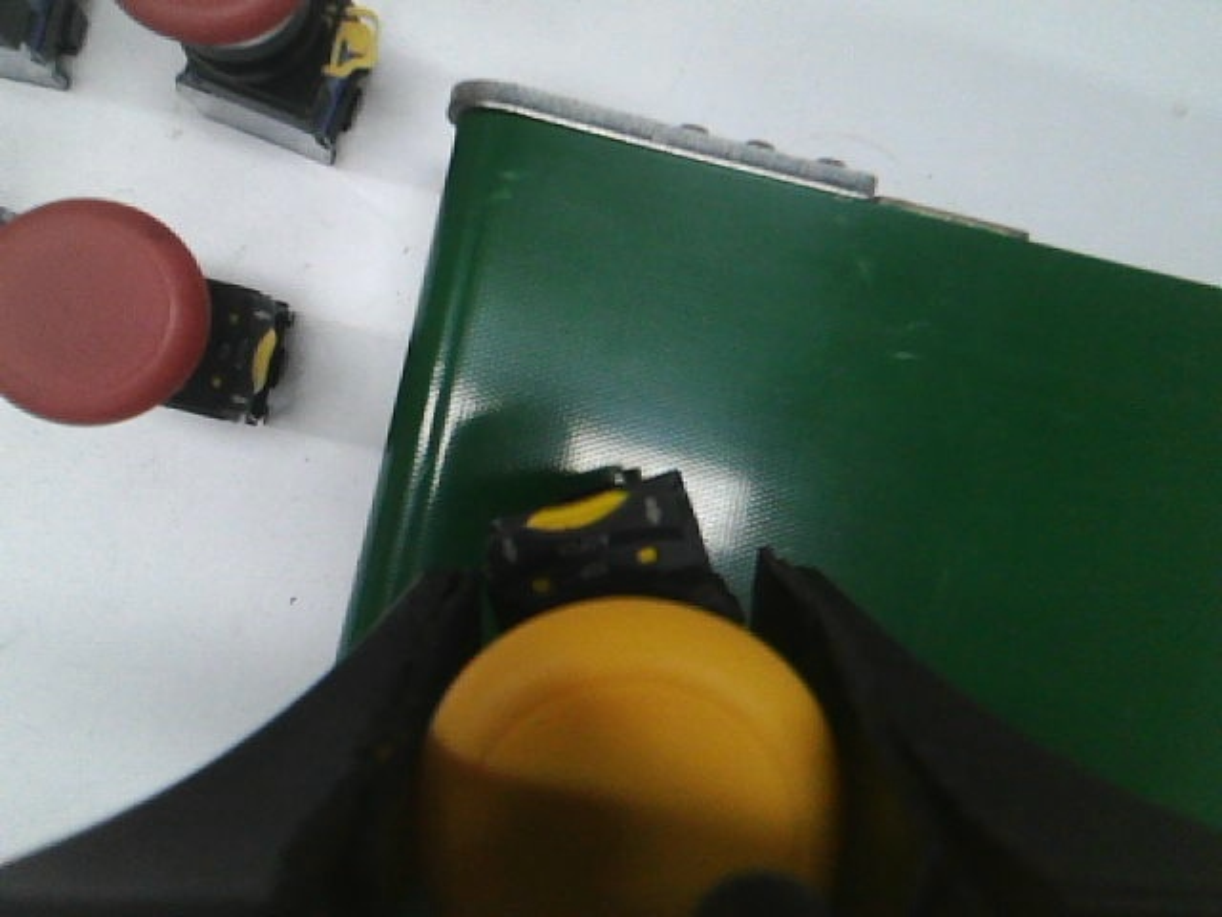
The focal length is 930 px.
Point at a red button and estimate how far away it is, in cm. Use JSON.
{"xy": [104, 291], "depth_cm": 15.5}
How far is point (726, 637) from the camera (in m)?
0.094
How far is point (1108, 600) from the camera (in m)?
0.181
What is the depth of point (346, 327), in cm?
23.4
